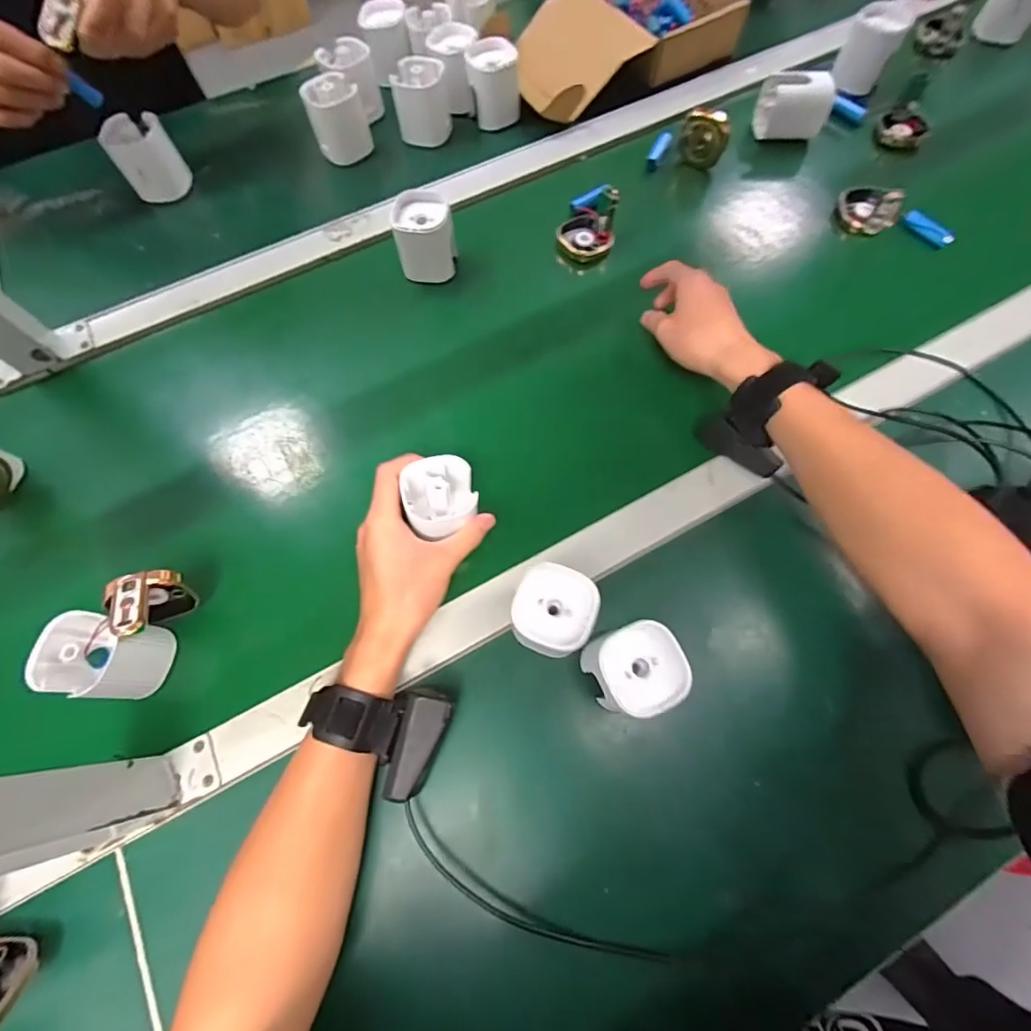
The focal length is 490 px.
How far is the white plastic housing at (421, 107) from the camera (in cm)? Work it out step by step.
Edge pixels: (414, 55), (428, 148)
True size ≈ 11.0 cm
Size in the image = √((428 − 414)² + (148 − 55)²) = 94 px
Distance = focal length × true size / size in the image = 490 × 11.0 / 94 = 57.3 cm
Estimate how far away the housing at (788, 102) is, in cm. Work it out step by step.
Edge pixels: (754, 106), (832, 106)
True size ≈ 9.1 cm
Size in the image = 832 − 754 = 78 px
Distance = focal length × true size / size in the image = 490 × 9.1 / 78 = 57.2 cm
